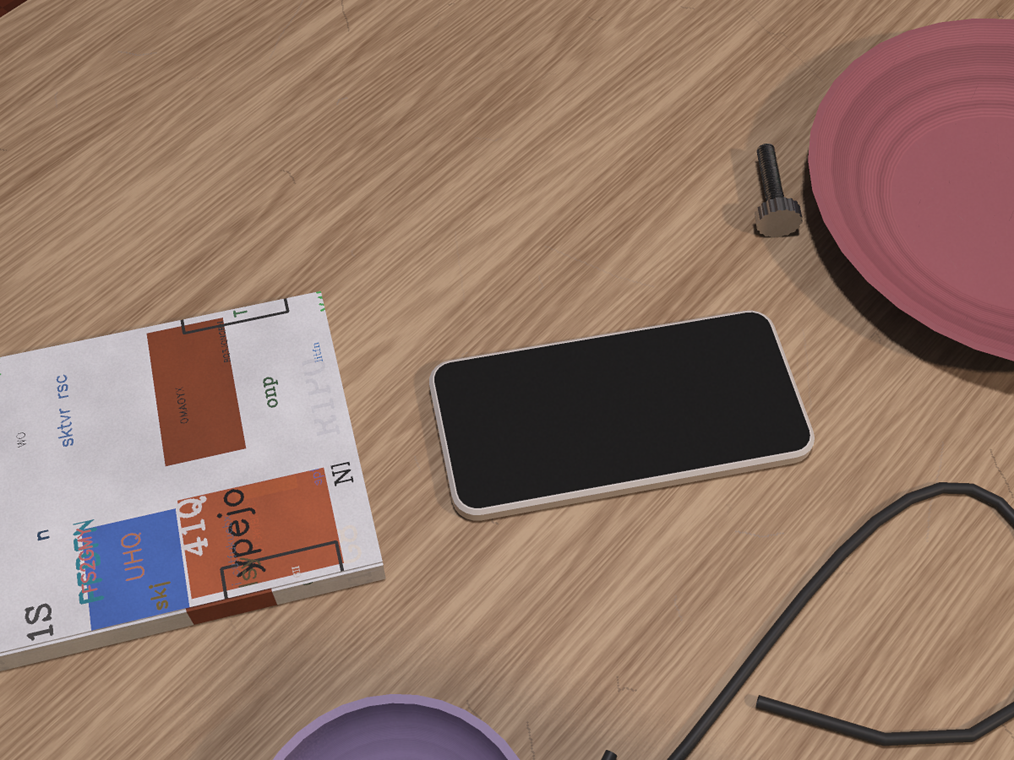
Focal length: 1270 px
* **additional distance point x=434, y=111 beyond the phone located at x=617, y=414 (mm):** 89
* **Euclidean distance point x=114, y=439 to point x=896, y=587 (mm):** 294
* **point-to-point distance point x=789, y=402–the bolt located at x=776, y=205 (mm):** 89
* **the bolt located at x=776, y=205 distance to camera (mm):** 530
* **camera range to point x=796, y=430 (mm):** 487
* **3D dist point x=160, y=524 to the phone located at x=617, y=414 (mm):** 174
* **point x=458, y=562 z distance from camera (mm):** 467
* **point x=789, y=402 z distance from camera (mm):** 493
